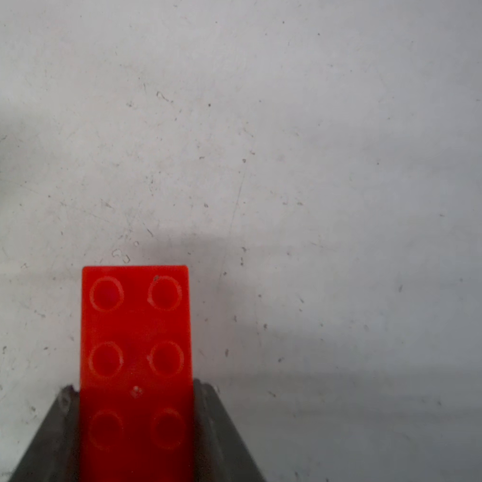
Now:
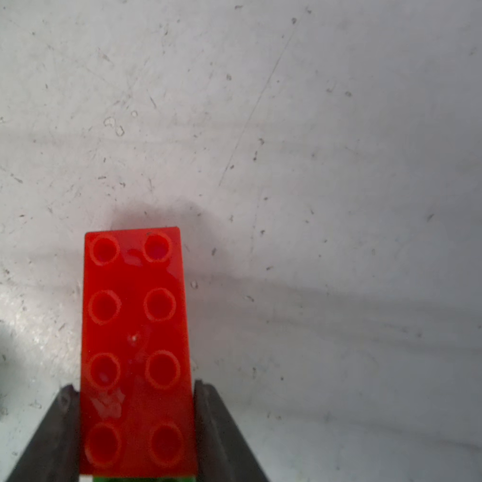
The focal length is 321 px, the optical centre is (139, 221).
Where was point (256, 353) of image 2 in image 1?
[291, 454]
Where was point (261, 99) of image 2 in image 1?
[235, 217]
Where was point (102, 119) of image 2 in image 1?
[110, 252]
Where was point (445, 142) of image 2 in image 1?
[387, 226]
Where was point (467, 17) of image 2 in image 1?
[366, 141]
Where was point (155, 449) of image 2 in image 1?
moved
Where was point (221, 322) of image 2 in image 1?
[249, 425]
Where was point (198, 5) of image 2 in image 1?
[172, 160]
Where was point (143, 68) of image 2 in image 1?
[138, 209]
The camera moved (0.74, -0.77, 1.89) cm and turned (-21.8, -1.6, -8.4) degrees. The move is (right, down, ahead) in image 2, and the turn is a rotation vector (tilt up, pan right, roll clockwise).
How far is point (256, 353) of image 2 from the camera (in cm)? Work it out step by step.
In image 1: (291, 454)
Lens distortion: small, but non-square pixels can throw off triangulation
Depth: about 12.0 cm
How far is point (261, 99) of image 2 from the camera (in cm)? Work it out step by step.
In image 1: (235, 217)
Lens distortion: small, but non-square pixels can throw off triangulation
Depth: about 11.9 cm
